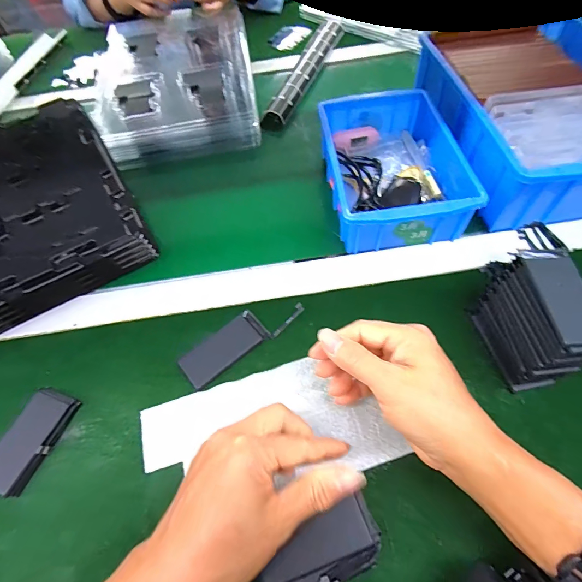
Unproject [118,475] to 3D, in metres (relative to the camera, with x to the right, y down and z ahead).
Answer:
(-0.136, 0.146, 0.275)

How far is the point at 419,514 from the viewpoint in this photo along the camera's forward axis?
0.247 metres

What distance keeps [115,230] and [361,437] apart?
0.982 ft

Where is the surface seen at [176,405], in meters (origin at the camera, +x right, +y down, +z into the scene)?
(-0.099, 0.099, 0.301)

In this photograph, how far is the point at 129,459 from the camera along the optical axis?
0.920 feet

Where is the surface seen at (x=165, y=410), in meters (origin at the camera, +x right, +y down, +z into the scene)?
(-0.108, 0.103, 0.298)

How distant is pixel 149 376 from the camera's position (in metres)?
0.320

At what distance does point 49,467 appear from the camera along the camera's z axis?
283mm

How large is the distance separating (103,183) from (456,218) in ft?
1.190

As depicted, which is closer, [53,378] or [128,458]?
[128,458]

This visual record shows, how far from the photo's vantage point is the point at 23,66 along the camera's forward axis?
637mm

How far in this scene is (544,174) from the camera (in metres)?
0.304

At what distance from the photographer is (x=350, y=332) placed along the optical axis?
25.1cm

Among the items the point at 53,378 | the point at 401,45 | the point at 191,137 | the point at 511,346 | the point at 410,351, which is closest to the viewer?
the point at 410,351

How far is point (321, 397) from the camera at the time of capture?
0.974 ft

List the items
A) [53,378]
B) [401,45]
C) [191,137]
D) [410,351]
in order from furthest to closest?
[401,45], [191,137], [53,378], [410,351]

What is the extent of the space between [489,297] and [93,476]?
360mm

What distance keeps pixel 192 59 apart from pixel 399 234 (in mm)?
478

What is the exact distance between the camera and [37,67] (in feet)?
2.157

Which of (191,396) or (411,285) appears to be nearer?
(191,396)

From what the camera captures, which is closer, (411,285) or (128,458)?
(128,458)

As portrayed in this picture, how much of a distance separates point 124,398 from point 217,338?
9.5cm

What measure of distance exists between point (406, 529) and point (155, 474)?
191 mm
